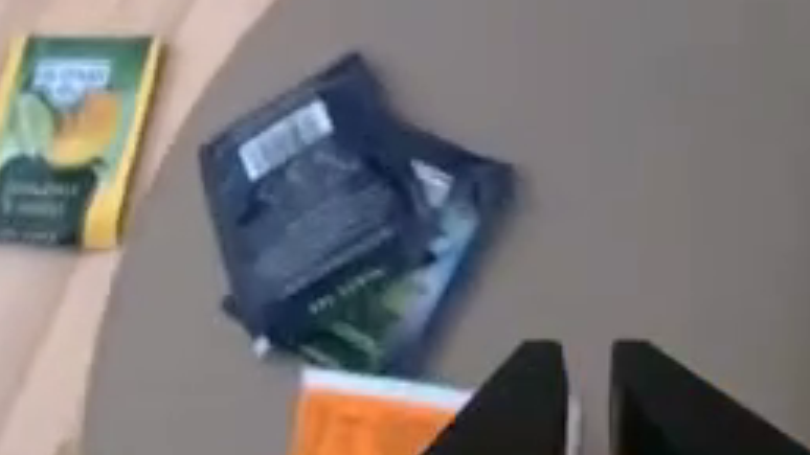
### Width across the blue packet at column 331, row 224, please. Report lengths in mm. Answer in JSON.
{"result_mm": 64}

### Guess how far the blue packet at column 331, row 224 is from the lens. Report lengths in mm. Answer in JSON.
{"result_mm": 297}

